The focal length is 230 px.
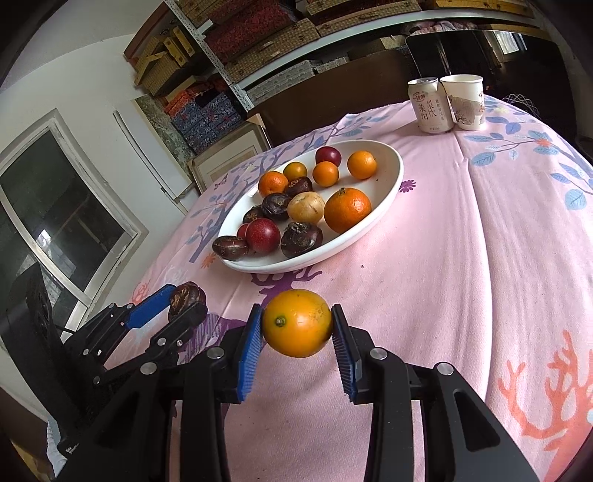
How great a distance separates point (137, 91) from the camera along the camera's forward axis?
40.47 inches

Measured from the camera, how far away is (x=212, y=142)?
1.38 m

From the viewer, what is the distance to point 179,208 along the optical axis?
4.623 ft

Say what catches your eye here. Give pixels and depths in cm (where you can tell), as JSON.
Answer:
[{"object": "drink can", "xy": [429, 106], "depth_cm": 25.2}, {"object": "white oval plate", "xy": [389, 174]}, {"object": "paper cup", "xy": [465, 102], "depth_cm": 20.9}]

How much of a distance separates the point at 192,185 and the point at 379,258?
5.327 feet

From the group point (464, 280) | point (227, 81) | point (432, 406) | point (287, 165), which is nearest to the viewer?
point (432, 406)

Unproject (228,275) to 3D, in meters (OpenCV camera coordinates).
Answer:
(-0.092, 0.029, 0.292)

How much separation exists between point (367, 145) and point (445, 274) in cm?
22.3

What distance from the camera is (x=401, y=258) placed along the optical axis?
0.588ft

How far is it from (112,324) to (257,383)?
13.5cm

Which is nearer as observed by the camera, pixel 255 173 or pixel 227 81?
pixel 255 173

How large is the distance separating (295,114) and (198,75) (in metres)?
0.93

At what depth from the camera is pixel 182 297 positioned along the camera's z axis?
0.17 meters

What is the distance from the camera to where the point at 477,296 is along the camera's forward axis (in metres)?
0.12

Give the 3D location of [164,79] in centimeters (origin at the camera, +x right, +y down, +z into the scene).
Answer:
(-89.8, -116.2, 99.9)

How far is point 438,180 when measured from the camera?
215 millimetres

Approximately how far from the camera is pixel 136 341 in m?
0.30

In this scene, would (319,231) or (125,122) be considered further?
(125,122)
